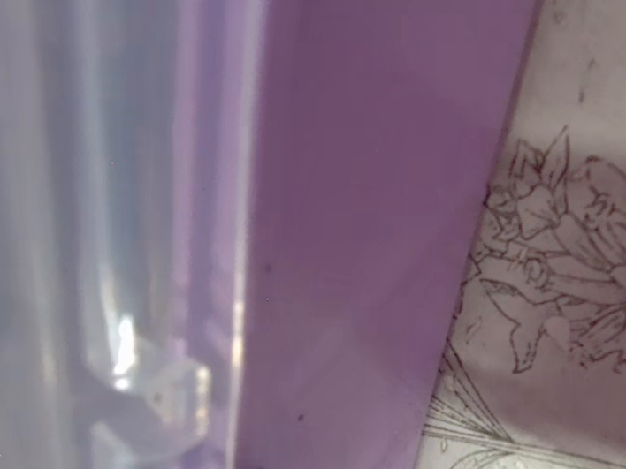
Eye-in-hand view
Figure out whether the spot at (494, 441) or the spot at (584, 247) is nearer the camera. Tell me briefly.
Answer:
The spot at (584, 247) is nearer the lens.
